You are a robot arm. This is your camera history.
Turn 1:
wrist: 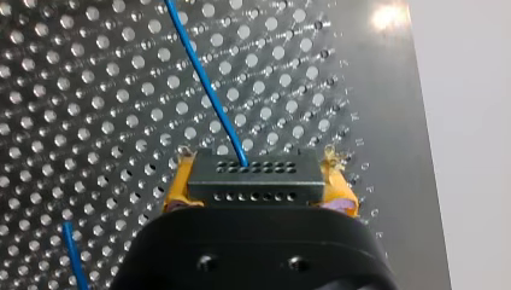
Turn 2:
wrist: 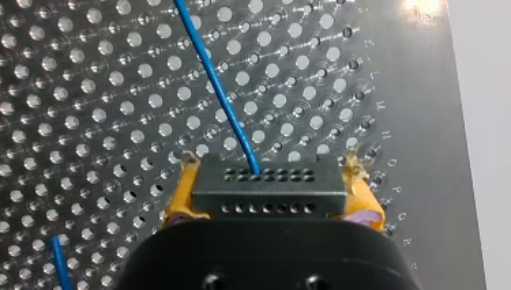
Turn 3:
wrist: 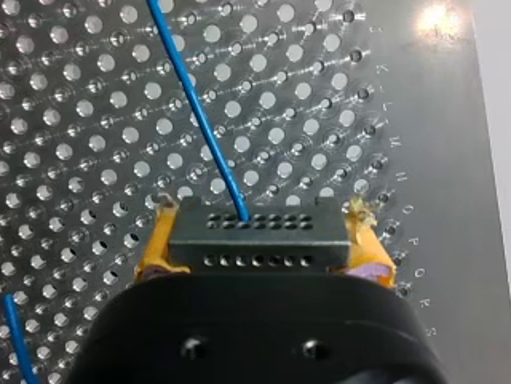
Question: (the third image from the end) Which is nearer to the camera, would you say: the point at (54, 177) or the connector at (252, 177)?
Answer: the connector at (252, 177)

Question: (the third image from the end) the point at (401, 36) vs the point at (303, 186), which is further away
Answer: the point at (401, 36)

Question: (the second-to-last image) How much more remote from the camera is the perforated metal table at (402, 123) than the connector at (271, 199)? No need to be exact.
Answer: about 0.19 m

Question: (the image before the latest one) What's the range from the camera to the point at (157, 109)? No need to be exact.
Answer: about 0.28 m

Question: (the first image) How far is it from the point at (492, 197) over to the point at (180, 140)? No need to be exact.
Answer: about 0.28 m

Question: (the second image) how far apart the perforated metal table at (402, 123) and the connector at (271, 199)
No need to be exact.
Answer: about 0.21 m

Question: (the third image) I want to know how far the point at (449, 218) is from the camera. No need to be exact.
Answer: about 0.30 m

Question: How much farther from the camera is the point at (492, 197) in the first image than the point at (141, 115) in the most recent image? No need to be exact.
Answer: 0.05 m

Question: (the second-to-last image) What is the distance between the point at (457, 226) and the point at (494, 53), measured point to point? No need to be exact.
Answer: about 0.13 m

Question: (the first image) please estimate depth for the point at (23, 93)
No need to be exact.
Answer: about 0.28 m

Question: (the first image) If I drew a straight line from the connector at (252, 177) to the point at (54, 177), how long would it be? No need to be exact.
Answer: about 0.25 m

